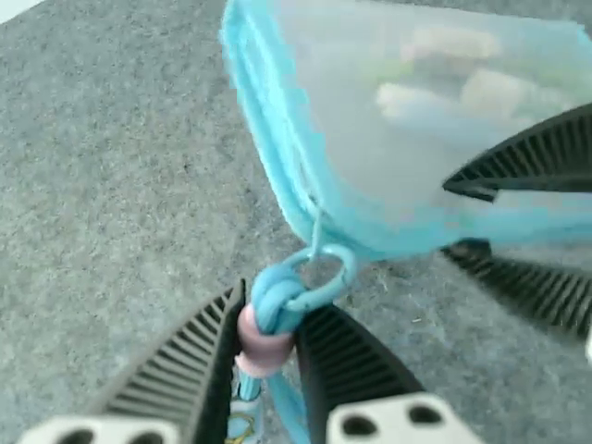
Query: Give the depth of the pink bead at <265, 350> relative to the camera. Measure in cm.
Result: 10.9
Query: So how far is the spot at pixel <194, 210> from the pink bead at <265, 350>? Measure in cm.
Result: 16.7
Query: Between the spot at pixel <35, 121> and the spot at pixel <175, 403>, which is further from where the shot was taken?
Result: spot at pixel <35, 121>
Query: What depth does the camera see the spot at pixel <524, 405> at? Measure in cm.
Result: 19.8
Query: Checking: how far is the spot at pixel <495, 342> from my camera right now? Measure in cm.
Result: 20.7
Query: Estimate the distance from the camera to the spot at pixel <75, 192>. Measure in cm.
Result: 28.3
